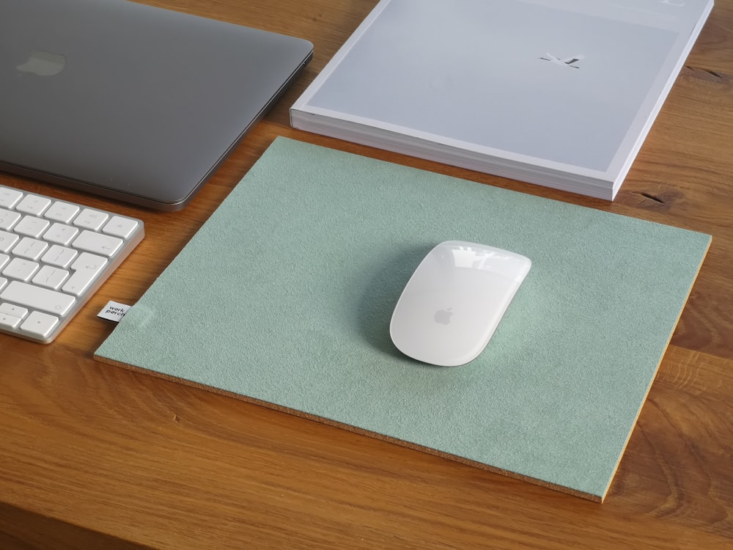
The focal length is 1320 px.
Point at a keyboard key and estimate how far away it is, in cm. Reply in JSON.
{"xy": [97, 243], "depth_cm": 79.3}
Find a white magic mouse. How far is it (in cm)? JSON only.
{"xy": [455, 302], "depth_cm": 73.4}
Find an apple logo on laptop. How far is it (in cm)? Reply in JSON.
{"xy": [43, 64], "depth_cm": 92.0}
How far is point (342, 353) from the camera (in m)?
0.739
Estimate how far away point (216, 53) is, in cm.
93.6
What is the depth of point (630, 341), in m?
0.746
